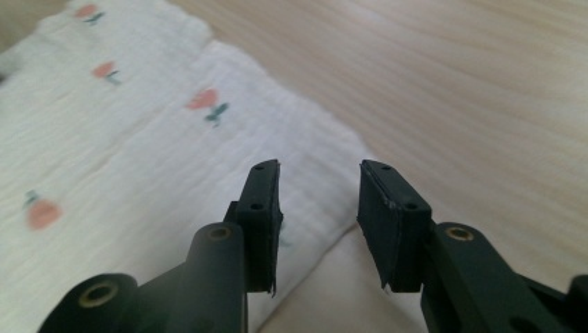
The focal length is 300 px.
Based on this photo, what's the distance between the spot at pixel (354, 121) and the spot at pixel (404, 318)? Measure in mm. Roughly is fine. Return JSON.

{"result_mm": 88}

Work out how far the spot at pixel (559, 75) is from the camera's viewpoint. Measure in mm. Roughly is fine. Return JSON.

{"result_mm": 143}

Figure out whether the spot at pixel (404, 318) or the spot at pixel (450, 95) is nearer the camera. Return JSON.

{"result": "spot at pixel (404, 318)"}

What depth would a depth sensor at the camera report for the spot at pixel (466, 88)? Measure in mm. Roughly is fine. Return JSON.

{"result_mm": 148}

